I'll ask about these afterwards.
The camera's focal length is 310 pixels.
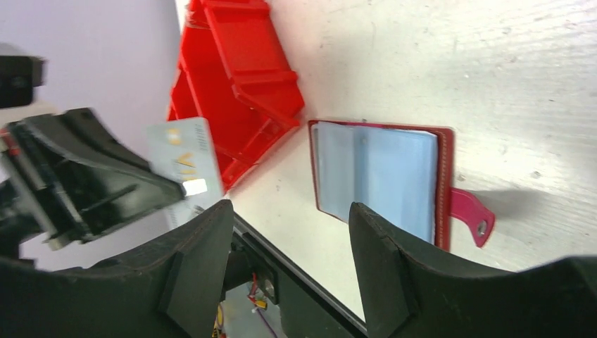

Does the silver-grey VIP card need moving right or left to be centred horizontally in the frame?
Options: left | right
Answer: right
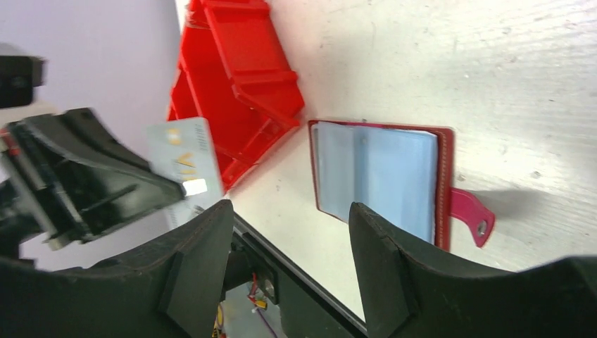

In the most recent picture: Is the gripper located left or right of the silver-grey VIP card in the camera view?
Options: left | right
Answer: right
